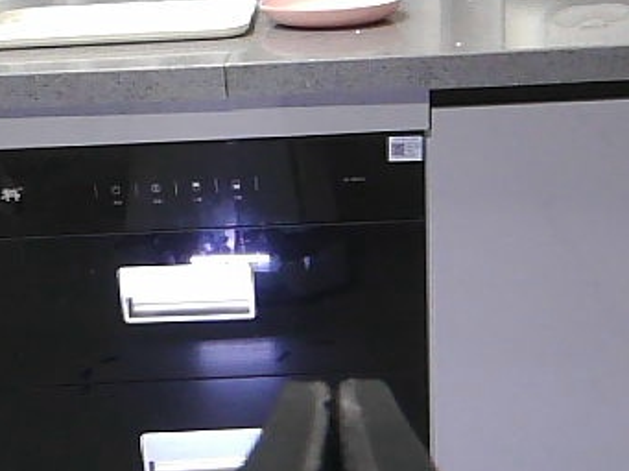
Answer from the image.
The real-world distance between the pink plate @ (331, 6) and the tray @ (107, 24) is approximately 0.301 m.
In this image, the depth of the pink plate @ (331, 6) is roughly 1.198 m.
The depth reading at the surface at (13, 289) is 1.133 m.
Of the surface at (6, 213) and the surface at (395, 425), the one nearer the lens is the surface at (395, 425).
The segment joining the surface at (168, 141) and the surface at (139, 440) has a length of 0.413 m.
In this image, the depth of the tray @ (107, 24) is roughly 1.237 m.
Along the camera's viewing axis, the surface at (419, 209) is 1.077 m out.
